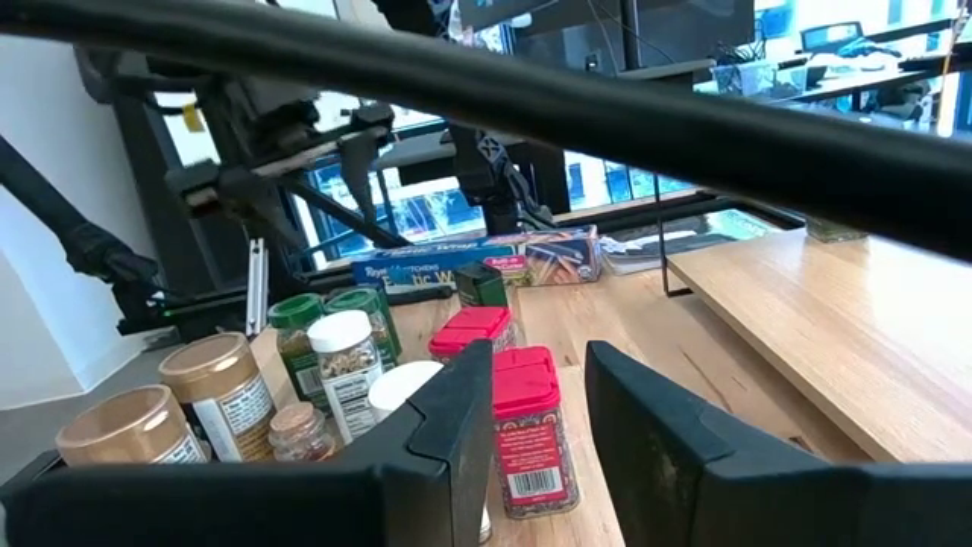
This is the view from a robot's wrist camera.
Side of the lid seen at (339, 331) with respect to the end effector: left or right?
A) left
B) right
A
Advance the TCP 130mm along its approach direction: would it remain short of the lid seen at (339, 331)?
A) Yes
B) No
A
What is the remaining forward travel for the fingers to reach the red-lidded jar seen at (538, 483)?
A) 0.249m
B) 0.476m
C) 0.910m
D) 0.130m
D
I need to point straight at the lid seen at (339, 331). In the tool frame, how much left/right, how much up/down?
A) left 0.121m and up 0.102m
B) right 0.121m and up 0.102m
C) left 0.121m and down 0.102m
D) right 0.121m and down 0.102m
C
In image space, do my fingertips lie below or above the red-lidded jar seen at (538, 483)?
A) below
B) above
B
